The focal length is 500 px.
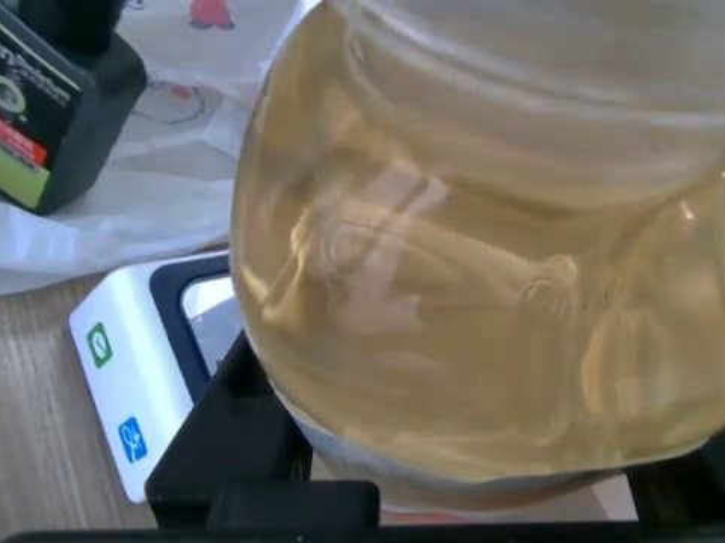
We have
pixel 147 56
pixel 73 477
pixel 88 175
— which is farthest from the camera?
pixel 147 56

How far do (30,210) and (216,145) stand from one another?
0.143 m

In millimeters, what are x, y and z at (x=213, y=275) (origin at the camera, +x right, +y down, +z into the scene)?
(-71, 2, 248)

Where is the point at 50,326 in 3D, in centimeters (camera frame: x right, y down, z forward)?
(-14.5, 2.6, 24.6)

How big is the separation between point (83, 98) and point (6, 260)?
73 mm

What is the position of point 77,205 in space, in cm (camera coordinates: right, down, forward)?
(-14.9, -3.4, 27.6)

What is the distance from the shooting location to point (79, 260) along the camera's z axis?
0.764 feet

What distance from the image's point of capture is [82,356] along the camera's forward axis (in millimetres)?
240

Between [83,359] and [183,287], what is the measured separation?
5.6 cm

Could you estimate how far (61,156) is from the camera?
237mm

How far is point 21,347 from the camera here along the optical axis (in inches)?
9.26

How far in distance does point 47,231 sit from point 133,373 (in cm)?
7.0

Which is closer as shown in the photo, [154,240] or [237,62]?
[154,240]

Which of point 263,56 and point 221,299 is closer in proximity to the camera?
point 221,299

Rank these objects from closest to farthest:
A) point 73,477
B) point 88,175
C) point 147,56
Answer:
1. point 73,477
2. point 88,175
3. point 147,56

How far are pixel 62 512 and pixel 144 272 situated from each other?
0.103 meters

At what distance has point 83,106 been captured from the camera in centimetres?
21.9

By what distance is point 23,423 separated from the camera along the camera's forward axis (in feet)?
0.728

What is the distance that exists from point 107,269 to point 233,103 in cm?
20.3

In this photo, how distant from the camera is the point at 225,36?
370 millimetres

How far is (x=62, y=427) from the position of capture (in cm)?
22.9

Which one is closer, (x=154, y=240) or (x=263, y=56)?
(x=154, y=240)

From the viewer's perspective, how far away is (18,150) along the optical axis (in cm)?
24.1
